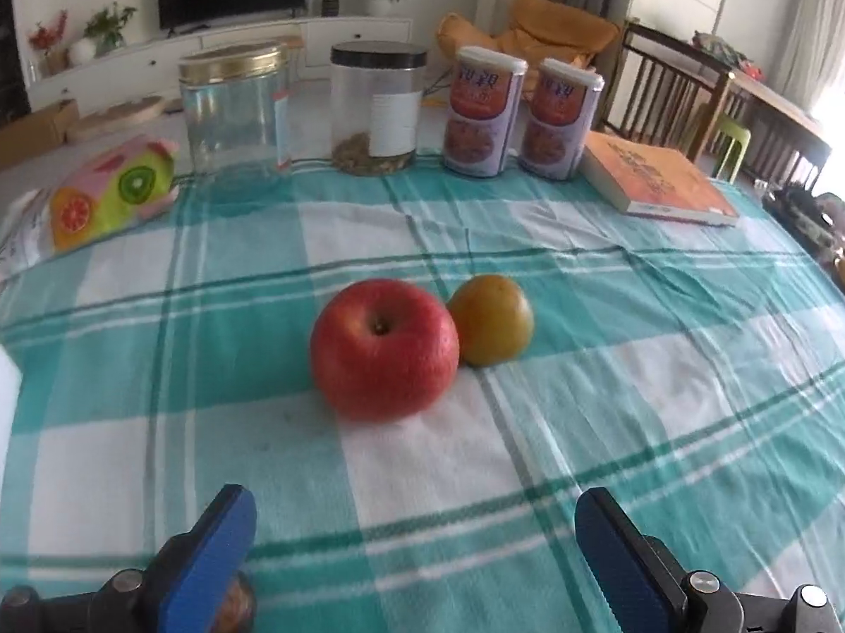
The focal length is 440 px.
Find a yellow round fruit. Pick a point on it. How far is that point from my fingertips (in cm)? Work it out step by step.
Where the fingertips would meet: pixel (412, 483), depth ≈ 13.1 cm
Yellow round fruit: pixel (490, 313), depth ≈ 21.6 cm
Ahead = object depth - fingertip depth = 21.6 - 13.1 = 8.5 cm
Right of the fingertips ≈ 3.9 cm
Down from the fingertips ≈ -6.4 cm
Distance = √(ahead² + right² + down²) = √(8.5² + 3.9² + (-6.4)²) = 11.3 cm
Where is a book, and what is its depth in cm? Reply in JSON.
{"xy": [643, 179], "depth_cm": 39.0}
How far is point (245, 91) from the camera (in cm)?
26.5
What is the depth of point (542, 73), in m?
0.330
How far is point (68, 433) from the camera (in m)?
0.182
